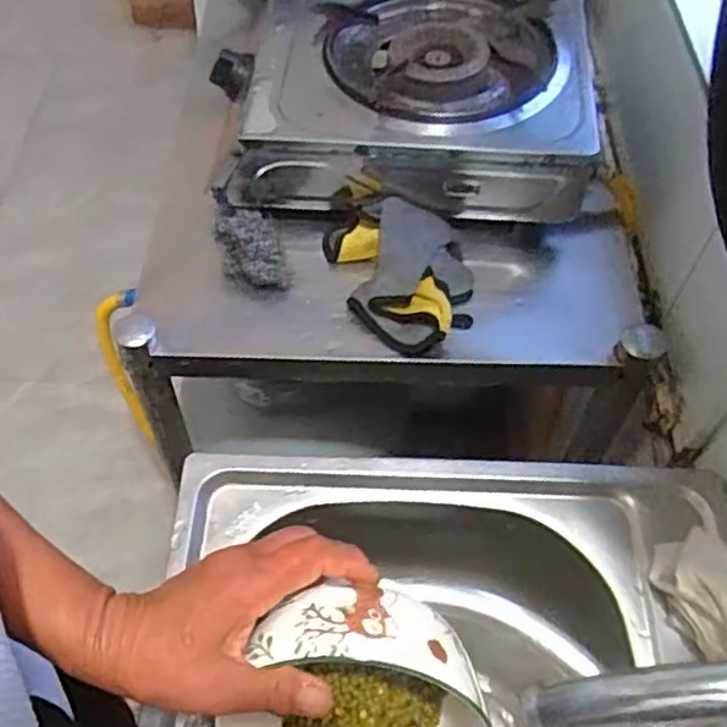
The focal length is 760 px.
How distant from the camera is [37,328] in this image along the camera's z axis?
1626mm

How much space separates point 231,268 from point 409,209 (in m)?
0.179

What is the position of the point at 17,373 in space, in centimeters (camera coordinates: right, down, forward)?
(-73.3, 2.0, 155.8)

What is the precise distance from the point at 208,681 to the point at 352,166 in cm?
50.9

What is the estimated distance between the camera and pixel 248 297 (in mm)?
745

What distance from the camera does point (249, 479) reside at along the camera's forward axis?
1.999 feet

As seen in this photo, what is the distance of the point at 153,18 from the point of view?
231.3 cm

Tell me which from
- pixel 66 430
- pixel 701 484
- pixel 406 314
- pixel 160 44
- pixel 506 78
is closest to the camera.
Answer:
pixel 701 484

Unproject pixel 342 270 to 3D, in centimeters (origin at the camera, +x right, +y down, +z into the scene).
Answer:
(-2.1, -9.1, 75.3)

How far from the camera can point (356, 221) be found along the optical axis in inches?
29.86

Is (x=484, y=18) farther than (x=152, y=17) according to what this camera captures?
No

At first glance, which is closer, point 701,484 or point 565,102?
point 701,484

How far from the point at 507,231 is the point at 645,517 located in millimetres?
328

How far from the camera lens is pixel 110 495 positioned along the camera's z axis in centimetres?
141.6

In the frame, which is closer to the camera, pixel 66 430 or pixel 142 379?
pixel 142 379

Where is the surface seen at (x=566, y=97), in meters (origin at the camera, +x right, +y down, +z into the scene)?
(0.188, -0.249, 0.738)

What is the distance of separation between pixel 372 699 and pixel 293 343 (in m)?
0.349

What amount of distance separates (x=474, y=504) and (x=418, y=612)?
0.244 metres

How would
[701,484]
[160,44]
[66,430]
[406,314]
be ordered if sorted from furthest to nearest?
[160,44], [66,430], [406,314], [701,484]

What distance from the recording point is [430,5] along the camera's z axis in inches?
32.68

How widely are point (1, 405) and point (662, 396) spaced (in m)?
1.299

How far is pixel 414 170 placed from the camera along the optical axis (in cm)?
71.8

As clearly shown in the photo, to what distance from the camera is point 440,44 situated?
0.783 meters
